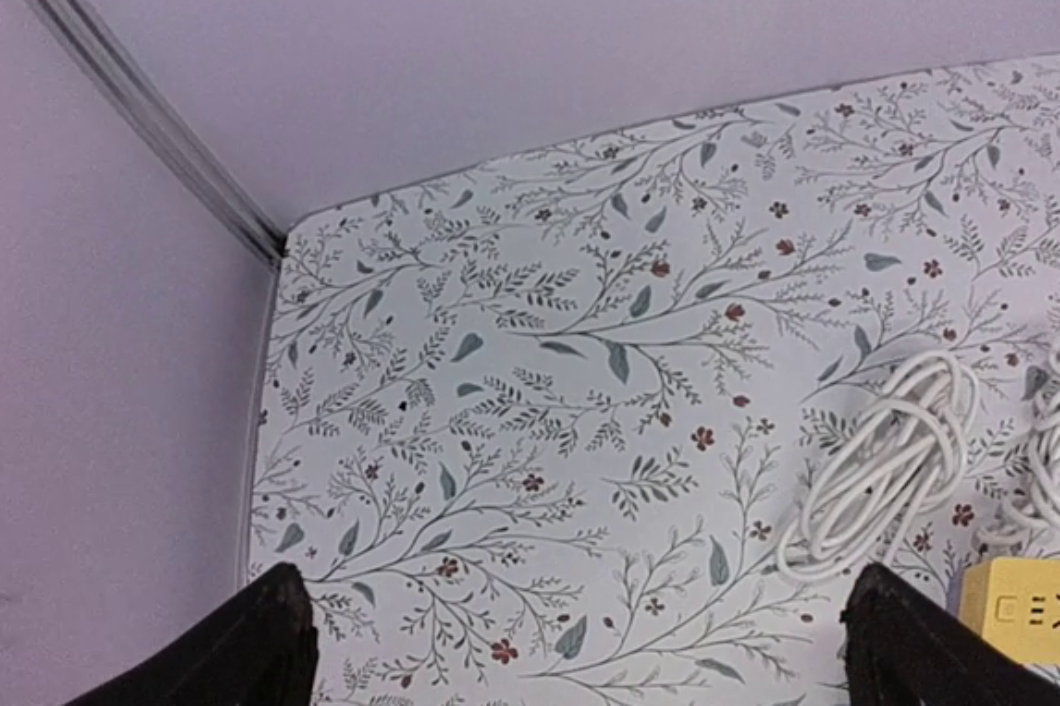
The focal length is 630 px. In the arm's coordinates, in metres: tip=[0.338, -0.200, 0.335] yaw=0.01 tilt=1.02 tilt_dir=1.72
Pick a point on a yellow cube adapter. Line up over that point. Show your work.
Yellow cube adapter: at (1020, 603)
Spot straight below the gripper: (685, 638)
Error right in the image ≈ 0.189 m
Error up in the image ≈ -0.011 m (measured in the arm's xy plane; from this camera angle, the point appears above the landing spot)
Image right, in the arm's axes = (cos(yaw), sin(yaw)) = (cos(0.01), sin(0.01)) = (1.000, 0.010)
Image up, in the arm's axes = (-sin(yaw), cos(yaw)) = (-0.010, 1.000)
Move = error right · image right + error up · image up = 0.189 · (1.000, 0.010) + (-0.011) · (-0.010, 1.000) = (0.189, -0.009) m
New position = tip + move = (0.338, -0.200) + (0.189, -0.009) = (0.527, -0.209) m
Distance to move = √(0.189² + (-0.009)²) = 0.189 m
Already lined up (within 0.02 m)? 0.189 ≥ 0.02, so no
